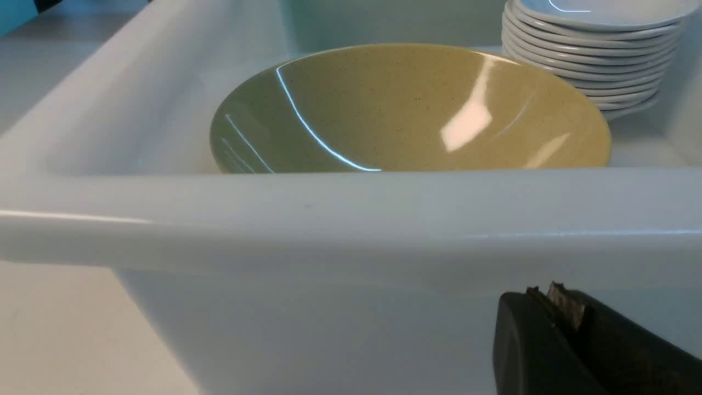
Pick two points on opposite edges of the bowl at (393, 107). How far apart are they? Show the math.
Real span ≈ 21.0 cm
Edge pixels: (217, 109), (595, 105)
Span in pixels = √((595 - 217)² + (109 - 105)²) = 378 px
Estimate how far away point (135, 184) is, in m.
0.136
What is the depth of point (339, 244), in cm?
11.9
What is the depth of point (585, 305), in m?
0.106
